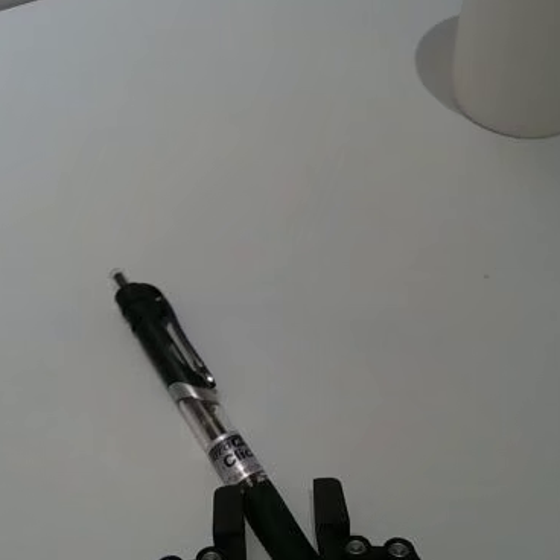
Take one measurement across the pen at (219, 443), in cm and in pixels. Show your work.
Actual size ≈ 1.1 cm
Edge pixels: (206, 451), (237, 432)
Size in pixels = √((237 − 206)² + (451 − 432)²) = 36 px
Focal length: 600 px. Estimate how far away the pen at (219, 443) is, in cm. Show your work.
Distance = focal length × actual size ÷ size in pixels = 600 × 1.1 ÷ 36 = 18.3 cm
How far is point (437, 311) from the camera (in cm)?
21.4
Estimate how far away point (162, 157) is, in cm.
25.3
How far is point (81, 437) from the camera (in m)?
0.190
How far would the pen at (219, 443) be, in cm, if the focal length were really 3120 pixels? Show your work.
Distance = focal length × actual size ÷ size in pixels = 3120 × 1.1 ÷ 36 = 95.3 cm
